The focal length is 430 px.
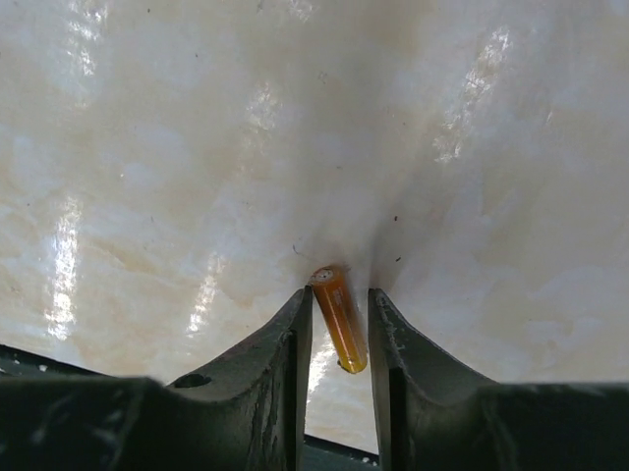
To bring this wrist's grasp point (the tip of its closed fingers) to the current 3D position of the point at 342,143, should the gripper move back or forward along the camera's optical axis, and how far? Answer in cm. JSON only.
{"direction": "back", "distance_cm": 2.7}

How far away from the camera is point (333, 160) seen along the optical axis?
0.409 ft

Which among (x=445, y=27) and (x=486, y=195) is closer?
(x=445, y=27)

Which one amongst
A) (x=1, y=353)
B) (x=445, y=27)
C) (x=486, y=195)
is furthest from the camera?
(x=1, y=353)

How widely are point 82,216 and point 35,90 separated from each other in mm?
40

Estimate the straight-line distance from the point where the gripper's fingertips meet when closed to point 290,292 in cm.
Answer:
1.8

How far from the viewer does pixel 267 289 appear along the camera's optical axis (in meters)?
0.152

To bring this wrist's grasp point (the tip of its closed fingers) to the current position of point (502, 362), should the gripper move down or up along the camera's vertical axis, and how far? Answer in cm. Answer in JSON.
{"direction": "down", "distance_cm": 2.8}

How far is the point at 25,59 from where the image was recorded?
12.0cm

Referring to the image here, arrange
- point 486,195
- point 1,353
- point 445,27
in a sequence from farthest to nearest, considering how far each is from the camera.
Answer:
point 1,353
point 486,195
point 445,27

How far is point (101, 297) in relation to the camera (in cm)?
16.2

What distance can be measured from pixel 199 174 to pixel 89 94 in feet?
0.116

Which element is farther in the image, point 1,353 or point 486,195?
point 1,353

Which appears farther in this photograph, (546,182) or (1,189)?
(1,189)

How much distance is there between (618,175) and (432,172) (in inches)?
2.16

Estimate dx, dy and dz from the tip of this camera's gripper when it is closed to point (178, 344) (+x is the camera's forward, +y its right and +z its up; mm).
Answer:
(23, -62, -22)

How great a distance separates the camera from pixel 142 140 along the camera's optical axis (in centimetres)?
12.8

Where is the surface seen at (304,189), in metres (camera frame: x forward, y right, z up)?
(0.131, -0.003, 0.014)

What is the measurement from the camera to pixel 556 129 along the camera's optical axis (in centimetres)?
11.3

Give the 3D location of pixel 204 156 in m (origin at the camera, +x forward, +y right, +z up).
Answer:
(0.129, -0.032, 0.023)

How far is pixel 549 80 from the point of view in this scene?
10.7 centimetres

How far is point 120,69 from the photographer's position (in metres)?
0.118

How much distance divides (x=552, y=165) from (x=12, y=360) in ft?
0.707

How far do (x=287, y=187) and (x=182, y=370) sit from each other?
9.7cm

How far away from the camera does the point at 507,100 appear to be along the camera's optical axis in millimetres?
110

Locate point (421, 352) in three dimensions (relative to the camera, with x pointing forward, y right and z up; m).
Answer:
(0.087, 0.022, -0.025)

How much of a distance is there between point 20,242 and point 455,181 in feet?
0.479
